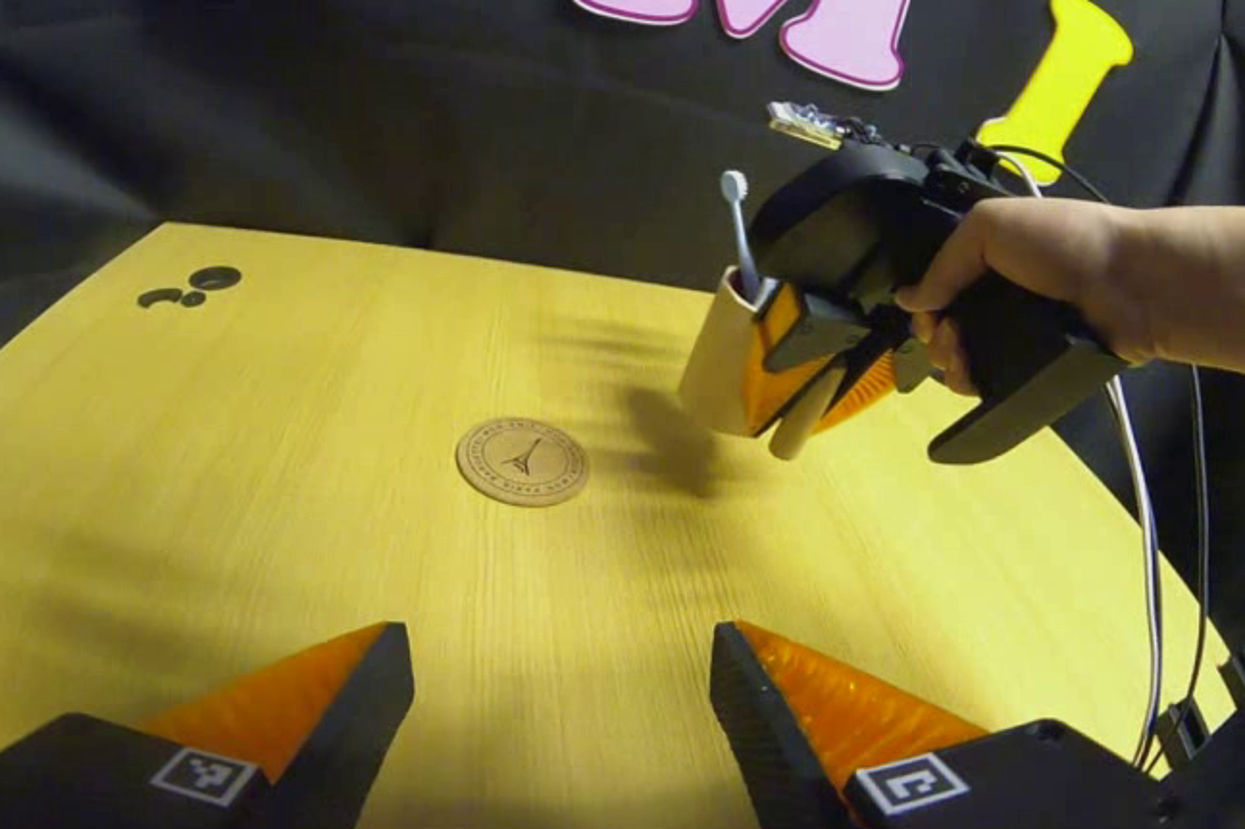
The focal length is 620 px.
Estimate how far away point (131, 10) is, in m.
0.380
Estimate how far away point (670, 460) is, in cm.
43.5
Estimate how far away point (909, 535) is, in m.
0.401
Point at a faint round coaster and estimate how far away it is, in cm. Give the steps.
Pixel: (526, 468)
Endpoints: (458, 461), (585, 461)
Apparent size = 585 - 458 = 127 px
Real size ≈ 8.6 cm
Distance from the camera = focal length · real size / apparent size = 620 · 8.6 / 127 = 42.0 cm
